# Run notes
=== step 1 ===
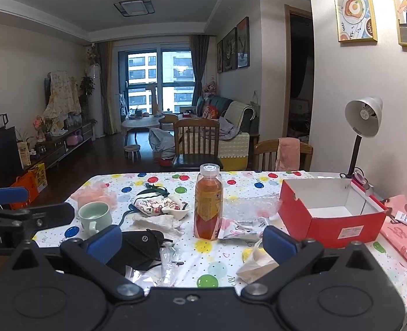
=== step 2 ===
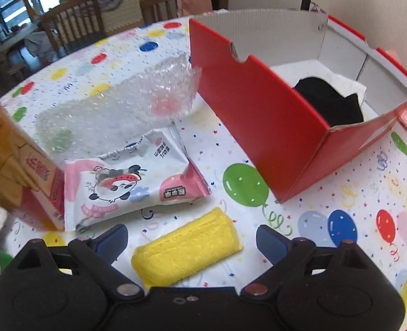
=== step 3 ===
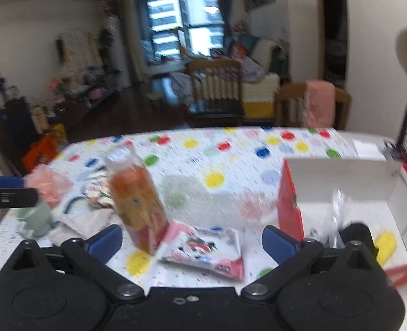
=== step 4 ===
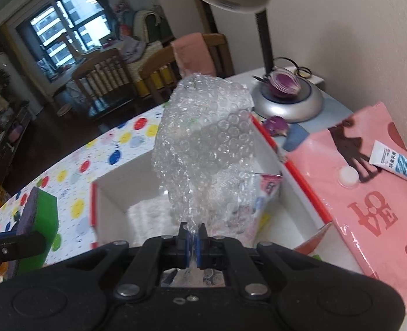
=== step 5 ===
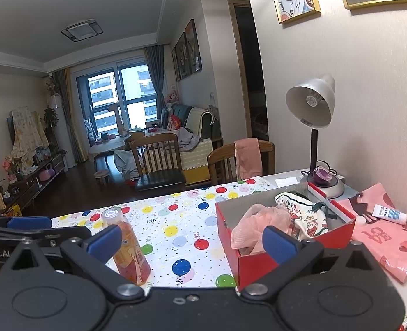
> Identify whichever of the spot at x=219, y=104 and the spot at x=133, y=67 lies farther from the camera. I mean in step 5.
spot at x=133, y=67
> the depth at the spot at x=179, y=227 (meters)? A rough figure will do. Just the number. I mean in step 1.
0.6
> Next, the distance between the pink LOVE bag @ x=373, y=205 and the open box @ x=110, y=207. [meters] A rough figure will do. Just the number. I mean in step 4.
0.4
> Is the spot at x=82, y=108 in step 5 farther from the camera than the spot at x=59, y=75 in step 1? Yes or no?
Yes.
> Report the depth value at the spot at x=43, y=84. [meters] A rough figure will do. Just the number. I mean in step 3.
2.3
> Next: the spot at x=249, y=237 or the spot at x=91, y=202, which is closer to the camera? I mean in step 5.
spot at x=249, y=237
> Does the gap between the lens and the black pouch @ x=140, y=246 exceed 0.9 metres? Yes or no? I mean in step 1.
No.
